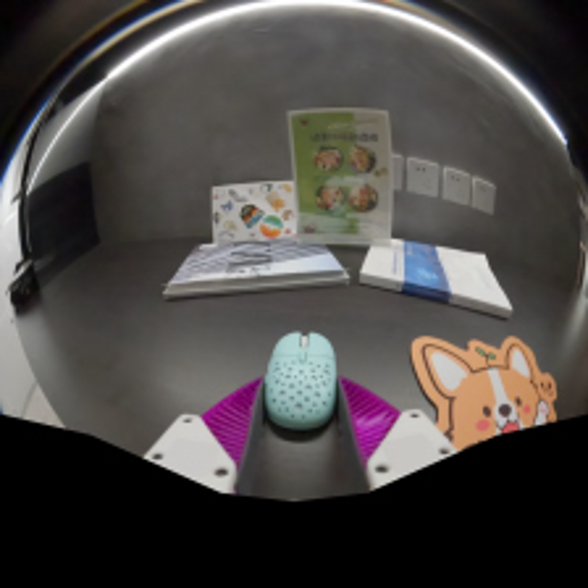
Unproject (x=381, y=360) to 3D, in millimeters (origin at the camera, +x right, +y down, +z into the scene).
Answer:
(92, 71, 223)

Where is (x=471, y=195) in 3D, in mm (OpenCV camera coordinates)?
(470, -260, 426)

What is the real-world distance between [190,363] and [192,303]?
0.129 metres

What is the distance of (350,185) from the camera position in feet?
1.420

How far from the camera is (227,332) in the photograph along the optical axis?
10.58 inches

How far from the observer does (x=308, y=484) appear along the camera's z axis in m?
0.118

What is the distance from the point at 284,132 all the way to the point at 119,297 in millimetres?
518

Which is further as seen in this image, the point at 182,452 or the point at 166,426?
the point at 166,426

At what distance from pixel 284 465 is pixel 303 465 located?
0.013m

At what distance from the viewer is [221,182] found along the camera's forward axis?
21.41 inches

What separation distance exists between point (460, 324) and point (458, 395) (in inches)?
5.41

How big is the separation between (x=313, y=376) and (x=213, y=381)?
10.8 cm

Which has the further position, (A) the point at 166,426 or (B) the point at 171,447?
(A) the point at 166,426

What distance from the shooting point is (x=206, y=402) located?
0.180 meters

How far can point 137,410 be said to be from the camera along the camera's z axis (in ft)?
0.520

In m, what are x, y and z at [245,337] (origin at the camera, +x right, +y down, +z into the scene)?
(-0.057, 0.051, 0.261)

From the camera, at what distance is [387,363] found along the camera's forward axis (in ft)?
0.720

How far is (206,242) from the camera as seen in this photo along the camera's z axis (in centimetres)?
58.1

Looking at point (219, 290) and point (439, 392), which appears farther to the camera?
point (219, 290)

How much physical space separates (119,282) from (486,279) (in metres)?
0.778

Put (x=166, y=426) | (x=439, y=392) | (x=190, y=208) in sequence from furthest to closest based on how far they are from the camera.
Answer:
1. (x=190, y=208)
2. (x=439, y=392)
3. (x=166, y=426)

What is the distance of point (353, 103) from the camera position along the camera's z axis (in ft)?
1.282

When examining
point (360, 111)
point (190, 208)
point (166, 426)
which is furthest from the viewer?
point (190, 208)
